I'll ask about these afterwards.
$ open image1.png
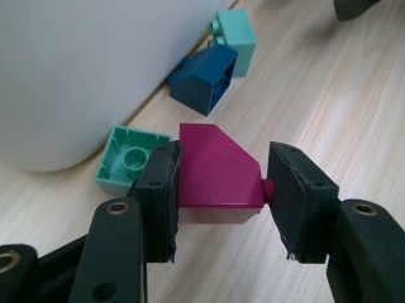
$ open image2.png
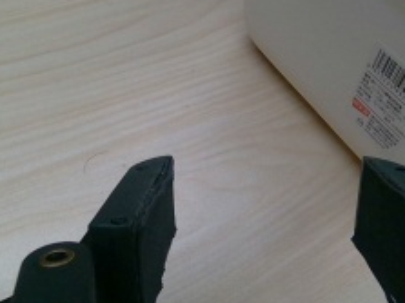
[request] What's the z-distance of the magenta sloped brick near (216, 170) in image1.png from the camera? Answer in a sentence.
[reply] The estimated depth of the magenta sloped brick near (216, 170) in image1.png from the camera is 0.099 metres.
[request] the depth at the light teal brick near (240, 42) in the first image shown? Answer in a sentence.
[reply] The light teal brick near (240, 42) in the first image shown is at a depth of 0.168 metres.
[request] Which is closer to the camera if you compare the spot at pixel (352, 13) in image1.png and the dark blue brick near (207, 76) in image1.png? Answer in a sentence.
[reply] For the spot at pixel (352, 13) in image1.png versus the dark blue brick near (207, 76) in image1.png, closer to the camera is the dark blue brick near (207, 76) in image1.png.
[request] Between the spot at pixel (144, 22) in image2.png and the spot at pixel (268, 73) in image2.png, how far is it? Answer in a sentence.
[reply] The straight-line distance between the spot at pixel (268, 73) in image2.png and the spot at pixel (144, 22) in image2.png is 0.085 metres.
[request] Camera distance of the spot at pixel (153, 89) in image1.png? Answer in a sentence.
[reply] The distance between the camera and the spot at pixel (153, 89) in image1.png comes out to 0.167 metres.
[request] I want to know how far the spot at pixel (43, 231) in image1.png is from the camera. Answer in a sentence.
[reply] The spot at pixel (43, 231) in image1.png lies at roughly 0.139 metres from the camera.
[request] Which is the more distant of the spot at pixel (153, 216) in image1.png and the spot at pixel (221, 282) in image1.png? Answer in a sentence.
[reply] Out of the spot at pixel (153, 216) in image1.png and the spot at pixel (221, 282) in image1.png, the one further from the camera is the spot at pixel (221, 282) in image1.png.
